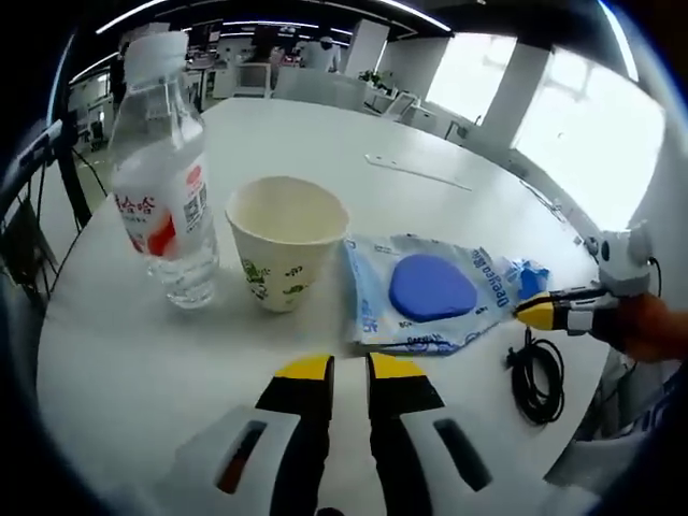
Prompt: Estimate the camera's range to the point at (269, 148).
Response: 0.355 metres

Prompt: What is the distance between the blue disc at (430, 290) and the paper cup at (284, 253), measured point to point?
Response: 0.148 metres

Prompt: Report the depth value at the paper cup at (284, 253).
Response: 0.110 metres

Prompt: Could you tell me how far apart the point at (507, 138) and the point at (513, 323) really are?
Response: 2.958 metres

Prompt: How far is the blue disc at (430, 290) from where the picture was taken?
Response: 0.205 metres

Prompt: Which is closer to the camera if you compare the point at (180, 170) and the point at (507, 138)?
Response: the point at (180, 170)

